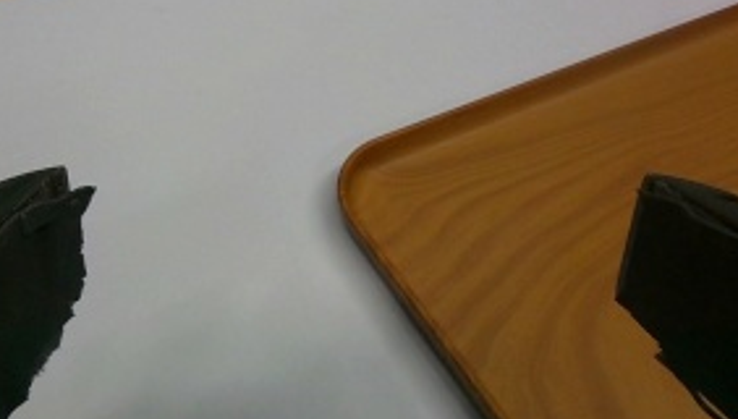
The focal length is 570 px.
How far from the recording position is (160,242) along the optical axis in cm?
22.4

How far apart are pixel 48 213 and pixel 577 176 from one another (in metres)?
0.24

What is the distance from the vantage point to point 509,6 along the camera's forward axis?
1.189 feet

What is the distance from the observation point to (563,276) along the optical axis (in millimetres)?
232

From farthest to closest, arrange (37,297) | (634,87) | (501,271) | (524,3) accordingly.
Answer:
(524,3) > (634,87) > (501,271) > (37,297)

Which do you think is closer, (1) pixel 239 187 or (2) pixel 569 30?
(1) pixel 239 187

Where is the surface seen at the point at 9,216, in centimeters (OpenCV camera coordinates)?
(-4.6, 0.1, 6.8)

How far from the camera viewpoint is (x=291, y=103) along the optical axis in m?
0.29

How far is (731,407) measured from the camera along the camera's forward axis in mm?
80

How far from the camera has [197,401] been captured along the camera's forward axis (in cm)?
18.6

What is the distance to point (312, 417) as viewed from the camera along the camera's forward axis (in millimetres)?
188

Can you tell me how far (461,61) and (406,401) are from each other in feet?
0.64

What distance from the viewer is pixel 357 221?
0.23 m

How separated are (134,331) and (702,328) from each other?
175 mm

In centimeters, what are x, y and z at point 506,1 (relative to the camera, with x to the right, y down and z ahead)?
(8.6, -13.2, 36.5)

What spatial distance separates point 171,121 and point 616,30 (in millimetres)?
266

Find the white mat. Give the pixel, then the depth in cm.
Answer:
[200,121], 27.0 cm

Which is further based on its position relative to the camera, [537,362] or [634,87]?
[634,87]
